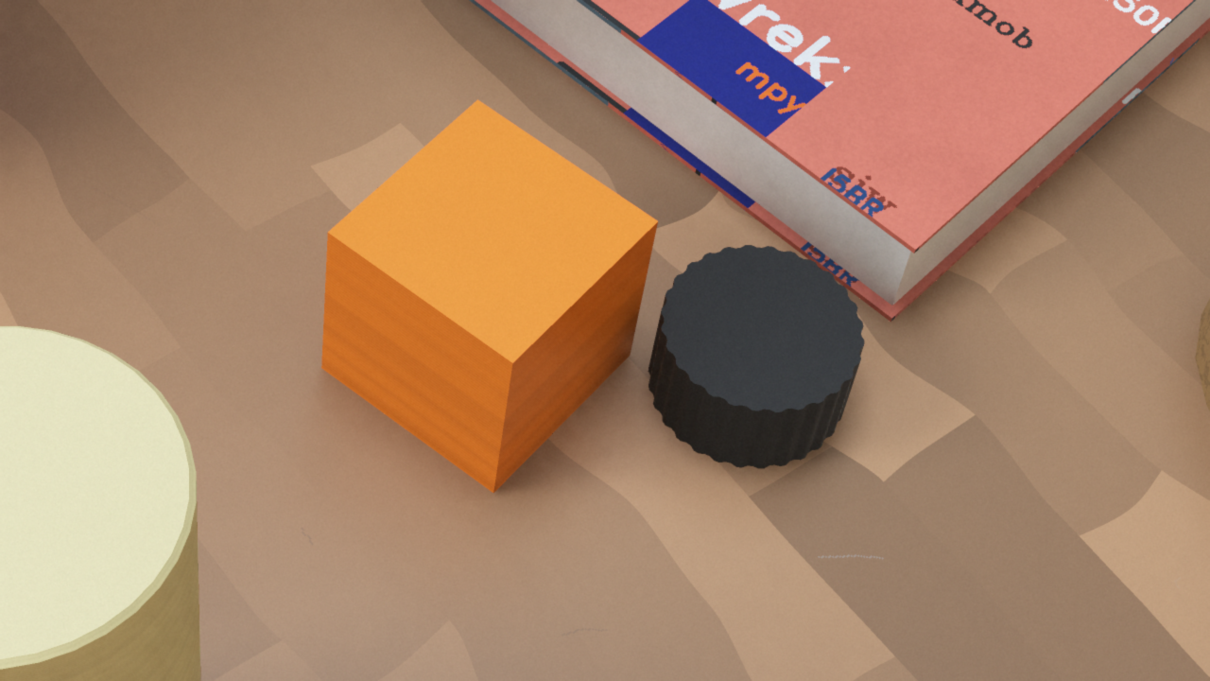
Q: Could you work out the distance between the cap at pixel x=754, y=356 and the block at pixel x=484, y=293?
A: approximately 4.6 cm
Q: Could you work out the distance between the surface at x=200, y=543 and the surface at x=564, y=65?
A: approximately 10.9 cm
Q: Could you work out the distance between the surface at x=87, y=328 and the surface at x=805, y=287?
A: approximately 10.9 cm
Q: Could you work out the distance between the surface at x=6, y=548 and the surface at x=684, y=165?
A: approximately 18.2 cm
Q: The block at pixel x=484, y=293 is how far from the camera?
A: approximately 37.0 cm
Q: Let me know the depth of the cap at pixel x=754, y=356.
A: approximately 39.2 cm
